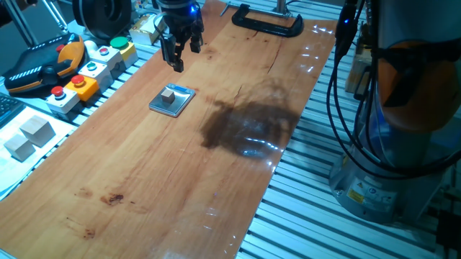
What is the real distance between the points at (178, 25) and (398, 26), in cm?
44.4
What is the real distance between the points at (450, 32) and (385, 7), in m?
0.092
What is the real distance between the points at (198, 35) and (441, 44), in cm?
53.8
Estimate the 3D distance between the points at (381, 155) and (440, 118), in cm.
18.8
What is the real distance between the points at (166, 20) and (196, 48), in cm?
14.1
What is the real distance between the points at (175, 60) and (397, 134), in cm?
49.0
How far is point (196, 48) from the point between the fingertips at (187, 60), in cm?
4.4
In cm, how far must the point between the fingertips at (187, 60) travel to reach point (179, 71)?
4.8
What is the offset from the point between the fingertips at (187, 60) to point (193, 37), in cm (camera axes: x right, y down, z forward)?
1.5, -5.8, -0.4
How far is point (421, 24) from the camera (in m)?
0.454
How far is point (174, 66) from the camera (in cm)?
79.7
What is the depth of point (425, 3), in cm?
44.2
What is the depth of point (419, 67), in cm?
47.0
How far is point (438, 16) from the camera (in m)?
0.443
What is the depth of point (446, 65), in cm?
46.1
